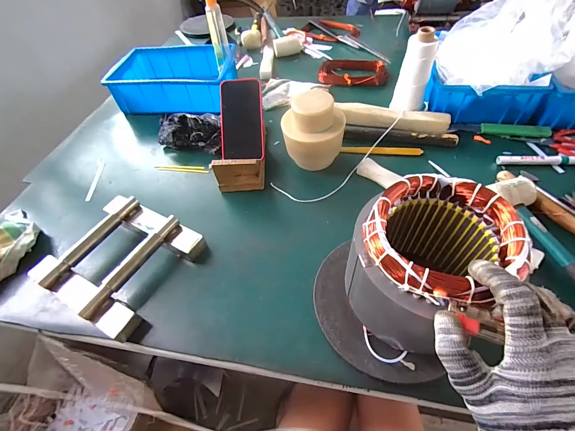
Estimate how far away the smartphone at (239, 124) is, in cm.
56.9
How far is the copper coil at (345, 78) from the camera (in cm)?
76.6
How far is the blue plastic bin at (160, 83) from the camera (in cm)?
75.9
